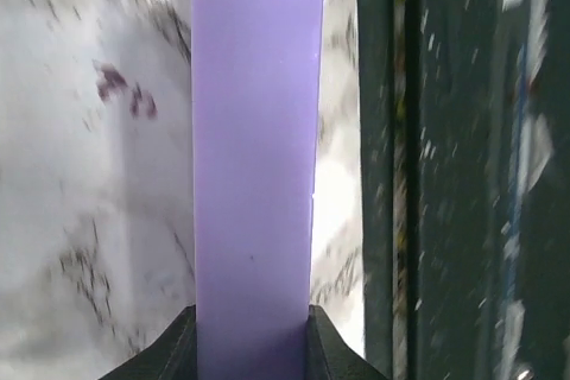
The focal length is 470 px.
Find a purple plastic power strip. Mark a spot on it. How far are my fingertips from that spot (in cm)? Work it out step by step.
Where the fingertips would meet: pixel (254, 317), depth ≈ 14.9 cm
Purple plastic power strip: pixel (257, 18), depth ≈ 10.7 cm
Forward = object depth - fingertip depth = 10.7 - 14.9 = -4.2 cm
Right of the fingertips ≈ 0.2 cm
Down from the fingertips ≈ -7.4 cm
Distance = sqrt(forward^2 + right^2 + down^2) = sqrt((-4.2)^2 + 0.2^2 + (-7.4)^2) = 8.5 cm
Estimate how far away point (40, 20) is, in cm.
13.0
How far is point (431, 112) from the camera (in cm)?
20.2
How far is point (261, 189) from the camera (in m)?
0.118
